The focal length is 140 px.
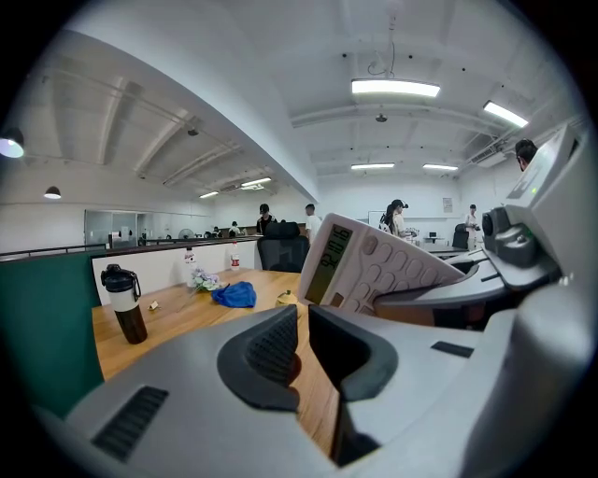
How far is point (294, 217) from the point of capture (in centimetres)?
531.4

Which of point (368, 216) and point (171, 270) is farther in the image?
point (368, 216)

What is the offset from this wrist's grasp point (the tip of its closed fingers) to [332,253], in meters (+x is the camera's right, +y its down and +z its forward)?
(0.025, -0.037, 0.026)

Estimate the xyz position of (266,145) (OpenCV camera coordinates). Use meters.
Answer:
(-0.433, -1.248, 1.686)

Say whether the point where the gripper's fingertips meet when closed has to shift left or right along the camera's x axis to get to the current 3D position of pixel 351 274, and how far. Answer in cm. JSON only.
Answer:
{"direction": "right", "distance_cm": 4.3}

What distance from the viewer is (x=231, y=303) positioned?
48.5cm

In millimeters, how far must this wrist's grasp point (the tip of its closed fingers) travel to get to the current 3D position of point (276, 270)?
1266

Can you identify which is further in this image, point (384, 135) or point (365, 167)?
point (365, 167)

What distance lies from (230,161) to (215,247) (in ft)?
13.002

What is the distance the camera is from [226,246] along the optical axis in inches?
40.05

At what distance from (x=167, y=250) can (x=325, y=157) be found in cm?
439.2

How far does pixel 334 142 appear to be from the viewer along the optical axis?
3209mm

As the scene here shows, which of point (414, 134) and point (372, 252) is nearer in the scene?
point (372, 252)

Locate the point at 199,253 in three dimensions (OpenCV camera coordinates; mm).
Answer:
(-637, 105, 794)

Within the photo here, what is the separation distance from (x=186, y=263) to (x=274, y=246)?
2.753 ft

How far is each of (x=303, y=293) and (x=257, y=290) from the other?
1.853 feet

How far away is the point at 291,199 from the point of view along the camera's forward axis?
17.344ft

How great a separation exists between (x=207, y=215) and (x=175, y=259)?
5867 millimetres

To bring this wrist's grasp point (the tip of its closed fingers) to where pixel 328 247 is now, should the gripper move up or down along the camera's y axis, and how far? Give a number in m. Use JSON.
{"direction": "up", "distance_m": 0.043}

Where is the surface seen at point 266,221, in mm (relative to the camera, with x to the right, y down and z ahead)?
(-618, -299, 2667)

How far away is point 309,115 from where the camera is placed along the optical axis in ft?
7.427

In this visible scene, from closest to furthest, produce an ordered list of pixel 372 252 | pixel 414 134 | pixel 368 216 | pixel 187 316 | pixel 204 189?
1. pixel 372 252
2. pixel 187 316
3. pixel 414 134
4. pixel 368 216
5. pixel 204 189

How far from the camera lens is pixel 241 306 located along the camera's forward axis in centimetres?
48.4

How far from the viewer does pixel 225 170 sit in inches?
165.94

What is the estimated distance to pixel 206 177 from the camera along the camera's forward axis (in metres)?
4.481

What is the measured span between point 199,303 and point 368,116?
3.528 metres

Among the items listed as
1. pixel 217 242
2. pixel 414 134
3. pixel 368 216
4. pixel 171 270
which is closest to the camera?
pixel 171 270
